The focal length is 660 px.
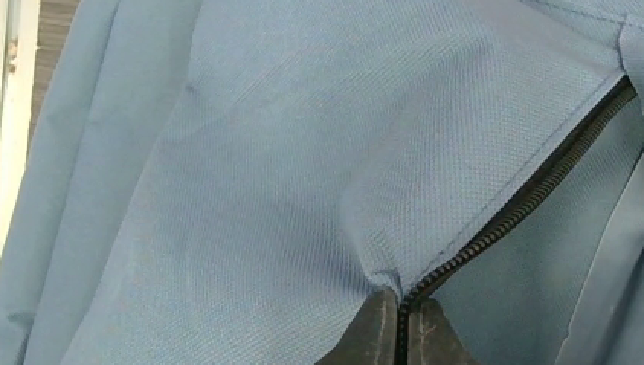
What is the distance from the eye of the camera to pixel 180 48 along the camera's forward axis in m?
0.254

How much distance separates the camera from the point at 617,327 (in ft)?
0.711

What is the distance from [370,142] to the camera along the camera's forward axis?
0.195 m

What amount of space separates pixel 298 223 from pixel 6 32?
0.288 meters

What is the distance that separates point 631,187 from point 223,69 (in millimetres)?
144

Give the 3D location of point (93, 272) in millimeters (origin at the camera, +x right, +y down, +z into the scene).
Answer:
(-87, 36, 268)

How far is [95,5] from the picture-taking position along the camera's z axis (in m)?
0.272

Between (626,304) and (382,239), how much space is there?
0.106 meters

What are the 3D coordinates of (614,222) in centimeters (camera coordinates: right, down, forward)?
(10.0, 1.3, 21.5)

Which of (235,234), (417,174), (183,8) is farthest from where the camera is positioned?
(183,8)

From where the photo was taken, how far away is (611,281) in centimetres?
21.5

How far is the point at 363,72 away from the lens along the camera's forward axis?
0.202m

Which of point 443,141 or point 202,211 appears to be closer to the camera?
point 443,141

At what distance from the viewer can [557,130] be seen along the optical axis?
17.3 cm

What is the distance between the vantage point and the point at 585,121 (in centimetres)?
17.5

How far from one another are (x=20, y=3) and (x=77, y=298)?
201mm

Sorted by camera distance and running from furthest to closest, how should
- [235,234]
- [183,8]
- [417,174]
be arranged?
[183,8]
[235,234]
[417,174]

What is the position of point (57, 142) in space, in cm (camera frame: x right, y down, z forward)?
(-10.4, -1.5, 27.8)

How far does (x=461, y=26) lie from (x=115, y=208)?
0.153 m

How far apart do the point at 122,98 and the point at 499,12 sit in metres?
0.149

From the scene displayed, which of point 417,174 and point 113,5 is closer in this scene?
point 417,174

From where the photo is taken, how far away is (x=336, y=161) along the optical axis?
198 millimetres

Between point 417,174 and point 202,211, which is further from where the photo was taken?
point 202,211
